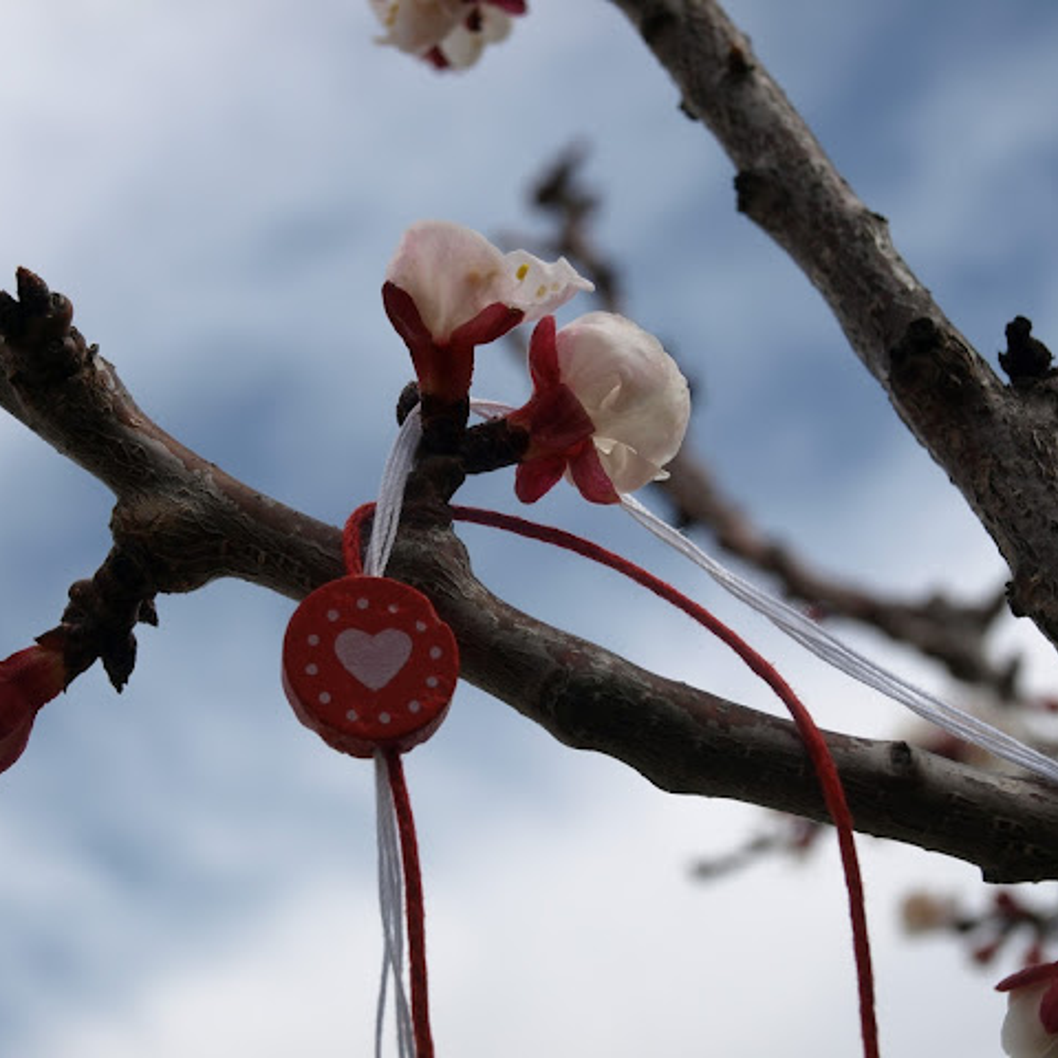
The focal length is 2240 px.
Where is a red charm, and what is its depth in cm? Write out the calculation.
Position in the image: (369, 664)
Opposite edges: (311, 594), (428, 735)
Span in the image = √((428 - 311)² + (735 - 594)²) = 183 px
Real span ≈ 1.6 cm
Depth = focal length × real span / span in the image = 2240 × 1.6 / 183 = 19.6 cm
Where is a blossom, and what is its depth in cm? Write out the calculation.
Position in the image: (463, 298)
Opposite edges: (393, 325), (565, 261)
Span in the image = √((565 - 393)² + (325 - 261)²) = 184 px
Real span ≈ 1.7 cm
Depth = focal length × real span / span in the image = 2240 × 1.7 / 184 = 20.7 cm
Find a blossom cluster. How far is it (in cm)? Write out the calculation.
Position in the image: (571, 364)
Opposite edges: (400, 247), (666, 461)
Span in the image = √((666 - 400)² + (461 - 247)²) = 341 px
Real span ≈ 3.3 cm
Depth = focal length × real span / span in the image = 2240 × 3.3 / 341 = 21.7 cm
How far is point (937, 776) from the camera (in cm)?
20.3
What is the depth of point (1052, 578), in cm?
22.8
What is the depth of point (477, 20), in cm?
29.2
